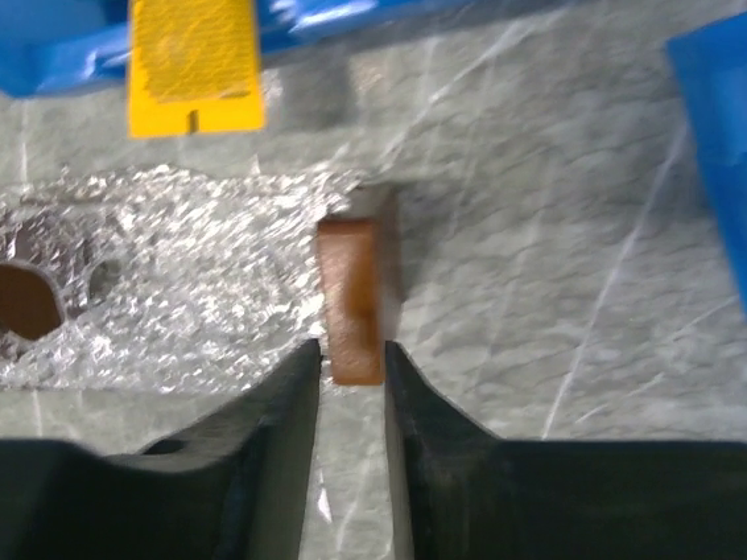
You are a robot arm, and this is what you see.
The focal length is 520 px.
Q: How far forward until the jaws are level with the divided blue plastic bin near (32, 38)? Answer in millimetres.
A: 105 millimetres
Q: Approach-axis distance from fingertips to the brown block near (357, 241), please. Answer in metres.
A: 0.036 metres
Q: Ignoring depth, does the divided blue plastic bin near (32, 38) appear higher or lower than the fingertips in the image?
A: Higher
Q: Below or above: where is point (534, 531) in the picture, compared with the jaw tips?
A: Below
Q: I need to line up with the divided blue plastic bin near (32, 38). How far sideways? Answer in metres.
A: Left 0.117 metres
